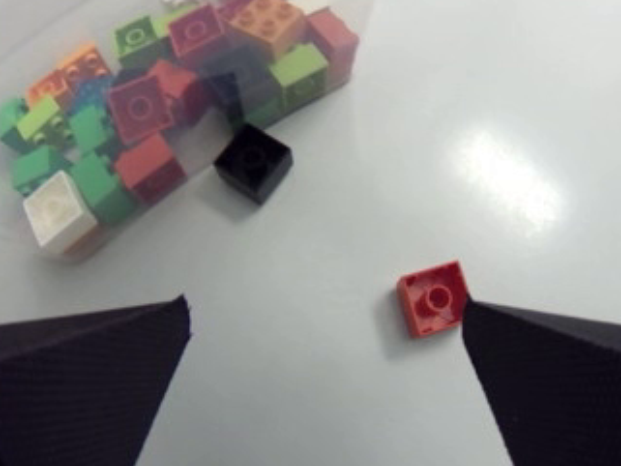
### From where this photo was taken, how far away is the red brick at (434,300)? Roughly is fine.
22cm

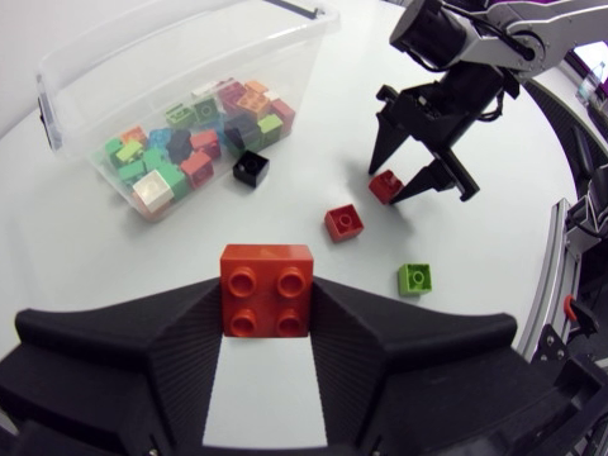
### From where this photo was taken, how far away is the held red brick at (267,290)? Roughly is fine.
10cm

